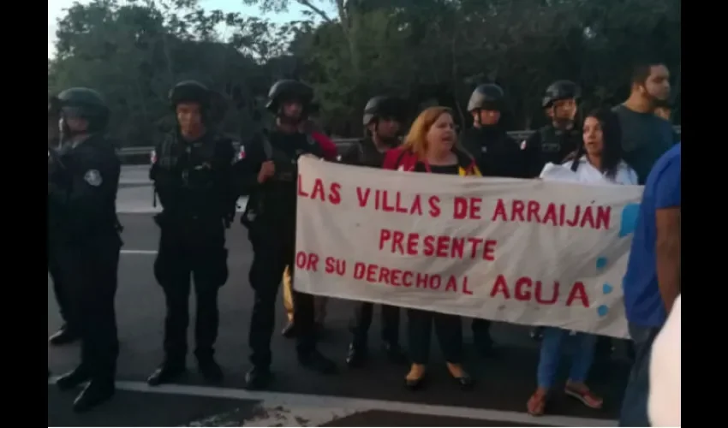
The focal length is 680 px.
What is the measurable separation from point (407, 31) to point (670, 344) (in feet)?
5.05

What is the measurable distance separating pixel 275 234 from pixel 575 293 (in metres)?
1.31

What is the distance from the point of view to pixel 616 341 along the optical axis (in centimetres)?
291

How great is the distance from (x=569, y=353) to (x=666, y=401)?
573 millimetres

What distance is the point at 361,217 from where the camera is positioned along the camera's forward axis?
2.94 m

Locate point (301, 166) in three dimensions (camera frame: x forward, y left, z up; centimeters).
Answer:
(291, 27, 20)

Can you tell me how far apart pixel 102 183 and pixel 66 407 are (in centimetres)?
100

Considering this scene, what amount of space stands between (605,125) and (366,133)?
0.97 meters

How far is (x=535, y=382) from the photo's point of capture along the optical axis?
114 inches

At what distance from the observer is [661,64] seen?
2.66m

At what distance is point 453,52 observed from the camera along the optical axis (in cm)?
273

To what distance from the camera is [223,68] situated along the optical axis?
113 inches

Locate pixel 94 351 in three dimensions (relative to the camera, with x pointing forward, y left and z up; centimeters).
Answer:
(298, 118, -60)

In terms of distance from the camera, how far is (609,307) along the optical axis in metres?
2.87

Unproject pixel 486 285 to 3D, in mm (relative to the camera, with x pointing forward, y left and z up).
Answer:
(2918, -524, -307)

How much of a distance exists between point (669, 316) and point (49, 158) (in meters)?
2.52

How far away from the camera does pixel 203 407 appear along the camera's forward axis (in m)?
2.97

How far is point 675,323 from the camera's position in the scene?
2.33 m
